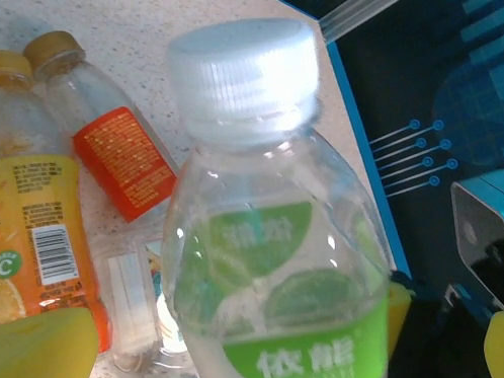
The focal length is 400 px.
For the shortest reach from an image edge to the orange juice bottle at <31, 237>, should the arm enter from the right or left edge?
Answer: left
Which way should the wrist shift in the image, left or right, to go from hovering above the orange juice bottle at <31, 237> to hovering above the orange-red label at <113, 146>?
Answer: right
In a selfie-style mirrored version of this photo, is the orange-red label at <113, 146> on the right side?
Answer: yes
